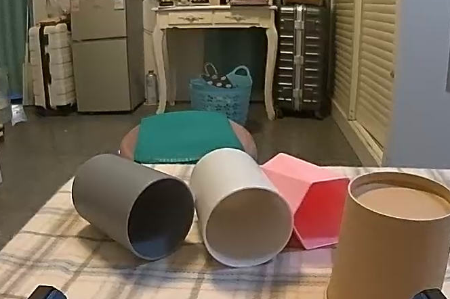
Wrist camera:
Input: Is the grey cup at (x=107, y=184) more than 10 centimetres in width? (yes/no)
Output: no
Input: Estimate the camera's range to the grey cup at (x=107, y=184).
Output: around 33.3 centimetres
